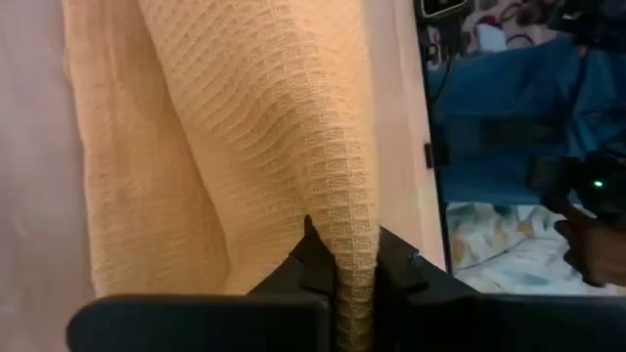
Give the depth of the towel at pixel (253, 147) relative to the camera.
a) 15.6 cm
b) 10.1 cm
b
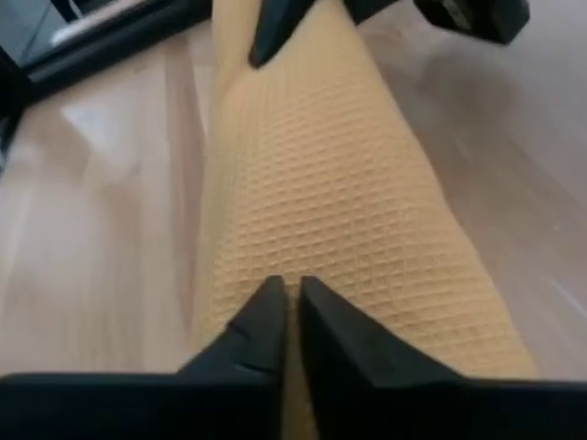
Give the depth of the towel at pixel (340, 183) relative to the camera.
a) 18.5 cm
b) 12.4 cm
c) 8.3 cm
b
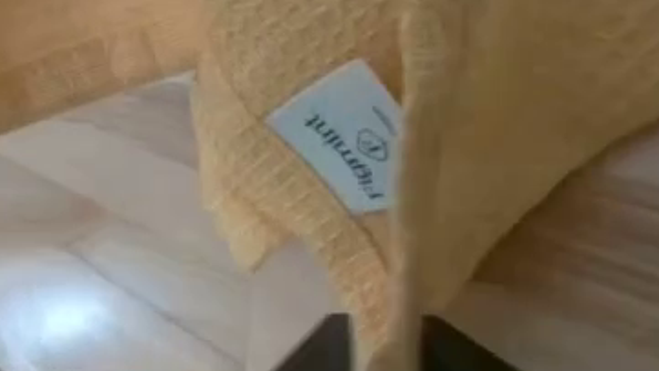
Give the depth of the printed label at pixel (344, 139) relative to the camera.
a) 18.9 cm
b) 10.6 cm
b
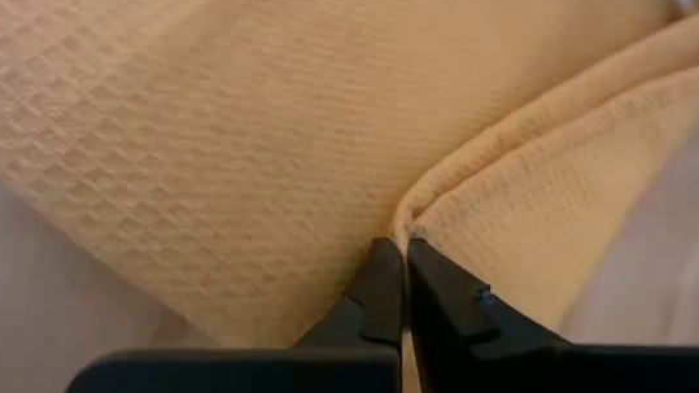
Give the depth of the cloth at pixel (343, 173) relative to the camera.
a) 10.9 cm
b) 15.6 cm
a
